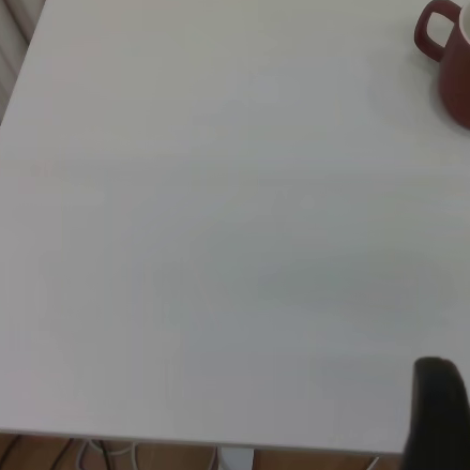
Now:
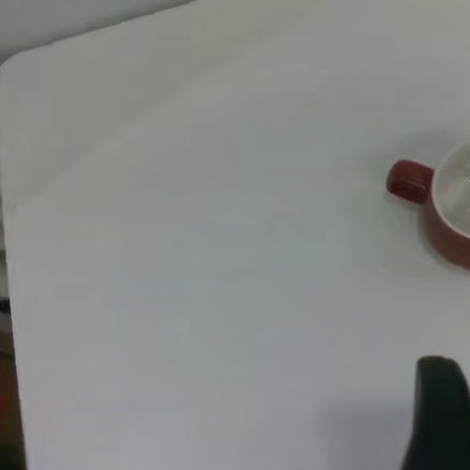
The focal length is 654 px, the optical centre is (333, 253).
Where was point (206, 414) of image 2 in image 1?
[180, 180]
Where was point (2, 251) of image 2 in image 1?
[33, 32]
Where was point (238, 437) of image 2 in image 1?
[204, 206]
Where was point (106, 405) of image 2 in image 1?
[87, 147]
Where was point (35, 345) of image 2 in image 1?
[39, 82]
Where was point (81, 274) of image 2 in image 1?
[106, 39]
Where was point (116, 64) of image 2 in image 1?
out of view
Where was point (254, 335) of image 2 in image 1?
[250, 129]
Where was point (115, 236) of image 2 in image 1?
[150, 18]
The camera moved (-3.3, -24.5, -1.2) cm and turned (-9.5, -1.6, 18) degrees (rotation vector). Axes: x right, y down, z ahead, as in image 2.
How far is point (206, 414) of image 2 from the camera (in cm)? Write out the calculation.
Same point in image 1: (180, 180)
Lens distortion: small
With the camera's turn undone = (180, 180) rotated by (9.5, 1.6, -18) degrees = (163, 120)
Disparity in y = 120 - 414 = -294 px
Pixels from centre = 120 - 253 = -133 px
Depth = (focal length * move down - pixels from centre * move ahead) / disparity = (654 * (-24.5) - (-133) * (-1.2)) / (-294) = (-16023 - 159.6) / (-294) = -16182.6 / (-294) = 55.0 cm
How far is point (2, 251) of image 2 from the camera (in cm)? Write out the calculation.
Same point in image 1: (33, 32)
Lens distortion: small
With the camera's turn undone = (33, 32) rotated by (9.5, 1.6, -18) degrees = (-36, 18)
Disparity in y = 18 - 251 = -233 px
Pixels from centre = 18 - 253 = -235 px
Depth = (focal length * move down - pixels from centre * move ahead) / disparity = (654 * (-24.5) - (-235) * (-1.2)) / (-233) = (-16023 - 282) / (-233) = -16305 / (-233) = 70.0 cm
